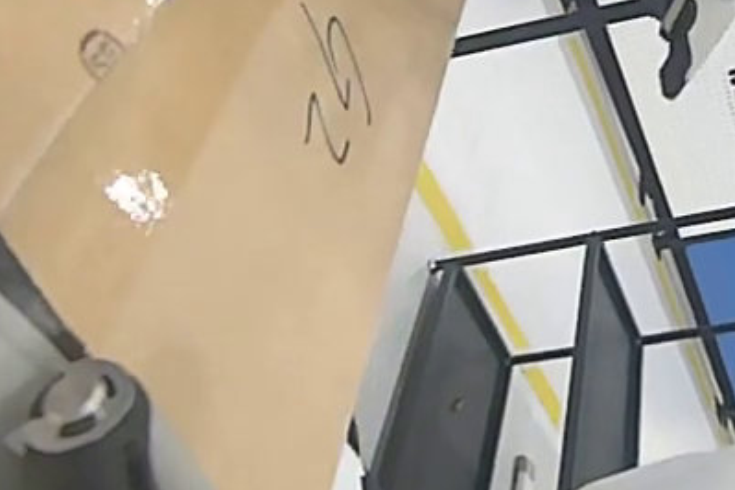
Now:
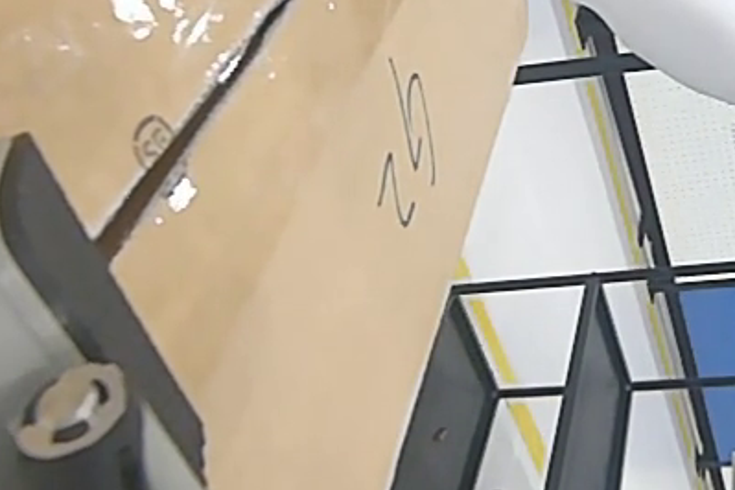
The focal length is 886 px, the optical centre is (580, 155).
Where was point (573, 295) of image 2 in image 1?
[576, 256]
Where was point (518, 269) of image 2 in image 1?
[519, 234]
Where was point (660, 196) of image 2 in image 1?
[656, 152]
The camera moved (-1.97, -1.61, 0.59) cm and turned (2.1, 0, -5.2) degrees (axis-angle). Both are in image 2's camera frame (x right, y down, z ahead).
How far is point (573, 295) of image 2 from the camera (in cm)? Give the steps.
In image 1: (576, 256)
Lens distortion: small
Without the rotation = (576, 256) rotated by (-2.1, 0, 5.2) degrees = (565, 288)
Shift in x = 565 − 573 = -8 px, too small to triangulate
Estimated depth ≈ 280.2 cm
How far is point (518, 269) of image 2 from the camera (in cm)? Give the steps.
In image 1: (519, 234)
Lens distortion: small
Without the rotation = (519, 234) rotated by (-2.1, 0, 5.2) degrees = (510, 261)
Shift in x = 510 − 518 = -8 px, too small to triangulate
Estimated depth ≈ 256.3 cm
